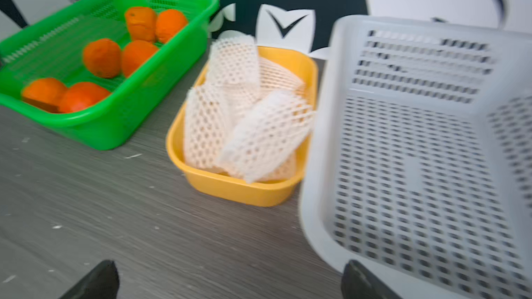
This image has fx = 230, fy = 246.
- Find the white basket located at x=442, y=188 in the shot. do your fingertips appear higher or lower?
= lower
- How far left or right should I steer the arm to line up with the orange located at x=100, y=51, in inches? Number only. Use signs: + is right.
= -9.3
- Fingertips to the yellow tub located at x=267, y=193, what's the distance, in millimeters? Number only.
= 144
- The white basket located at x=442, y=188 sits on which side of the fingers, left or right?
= right
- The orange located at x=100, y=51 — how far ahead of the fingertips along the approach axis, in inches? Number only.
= 14.4
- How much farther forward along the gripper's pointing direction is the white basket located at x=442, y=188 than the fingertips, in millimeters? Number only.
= 165
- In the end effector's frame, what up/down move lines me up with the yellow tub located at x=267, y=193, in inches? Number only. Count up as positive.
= -2.5
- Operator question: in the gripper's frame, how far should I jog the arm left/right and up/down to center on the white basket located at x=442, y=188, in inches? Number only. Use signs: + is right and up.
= 9.8, -3.5
